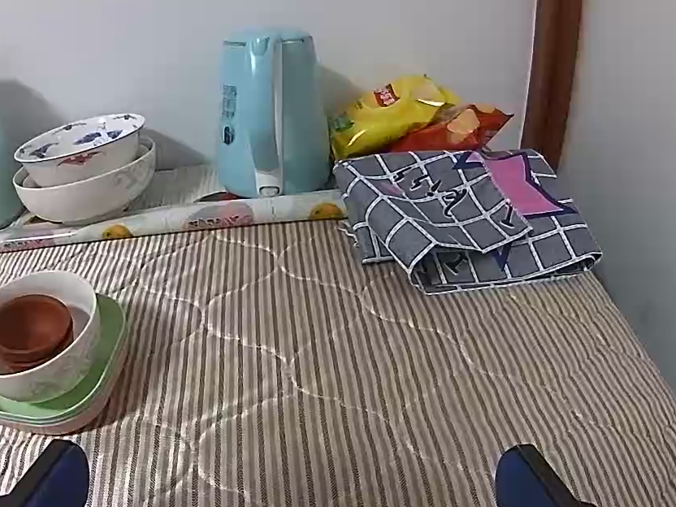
Let me know the depth of the grey checked cloth at (461, 219). (in millimeters)

511

Quick one: is the blue electric kettle at (271, 113) under 250 mm wide? Return a boolean.

true

Can you tell how far the brown bowl is from the camera? (in millimeters)

375

Which one's nearer, the blue electric kettle at (271, 113) or the green plate?

green plate

